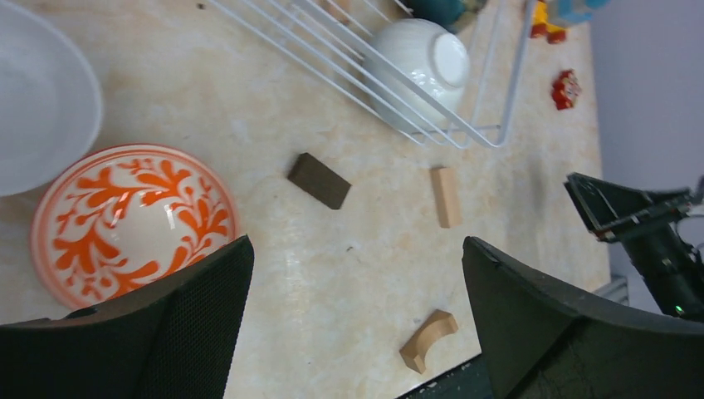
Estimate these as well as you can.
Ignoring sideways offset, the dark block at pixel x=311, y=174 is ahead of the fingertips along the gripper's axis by 15.8 centimeters.
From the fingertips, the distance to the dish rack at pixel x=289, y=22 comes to 28.8 centimeters.
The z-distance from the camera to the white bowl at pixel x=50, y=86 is 24.4 centimeters.
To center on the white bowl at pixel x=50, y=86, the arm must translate left.
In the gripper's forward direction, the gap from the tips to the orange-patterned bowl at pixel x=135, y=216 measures 7.6 centimeters.
